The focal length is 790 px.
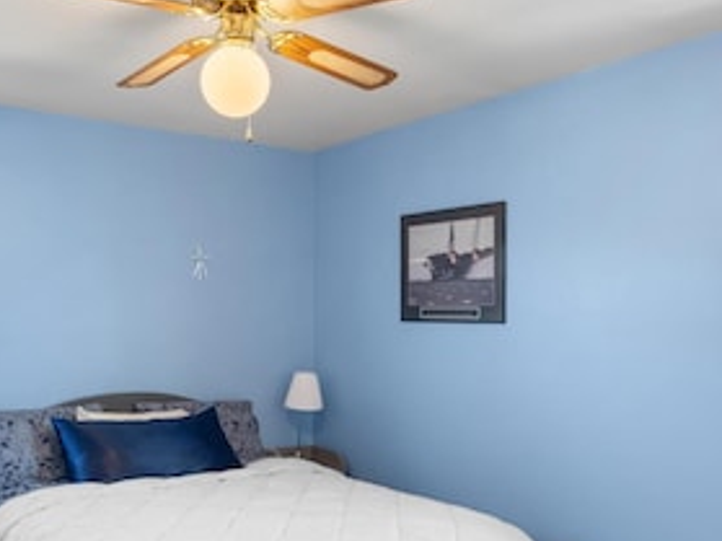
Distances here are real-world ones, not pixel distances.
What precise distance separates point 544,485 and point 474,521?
28.4 inches

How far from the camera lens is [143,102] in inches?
148

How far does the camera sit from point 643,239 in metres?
3.17

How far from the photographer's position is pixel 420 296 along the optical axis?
410 cm

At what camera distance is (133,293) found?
162 inches

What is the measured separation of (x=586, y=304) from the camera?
335 centimetres

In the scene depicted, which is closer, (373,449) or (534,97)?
(534,97)

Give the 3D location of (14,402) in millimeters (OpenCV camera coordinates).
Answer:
(-1675, 637, 3686)

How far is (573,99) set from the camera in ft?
11.3

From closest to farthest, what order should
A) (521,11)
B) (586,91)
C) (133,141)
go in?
(521,11), (586,91), (133,141)

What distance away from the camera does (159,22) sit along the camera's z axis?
2751 millimetres

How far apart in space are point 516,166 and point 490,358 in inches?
34.5

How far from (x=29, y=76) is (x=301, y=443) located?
101 inches

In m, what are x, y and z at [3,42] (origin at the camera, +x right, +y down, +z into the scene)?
(-1.32, -0.83, 2.91)

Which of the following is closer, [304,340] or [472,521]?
[472,521]

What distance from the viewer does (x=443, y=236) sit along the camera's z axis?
3987mm

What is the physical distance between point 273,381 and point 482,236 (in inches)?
62.9

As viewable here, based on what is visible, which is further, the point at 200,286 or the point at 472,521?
the point at 200,286

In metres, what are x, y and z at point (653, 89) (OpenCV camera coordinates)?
(1.10, -0.68, 3.17)

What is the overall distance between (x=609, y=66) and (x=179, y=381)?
261 cm

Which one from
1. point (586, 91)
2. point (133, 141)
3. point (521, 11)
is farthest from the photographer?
point (133, 141)

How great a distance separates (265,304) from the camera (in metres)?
4.64

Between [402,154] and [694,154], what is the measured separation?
1615 mm
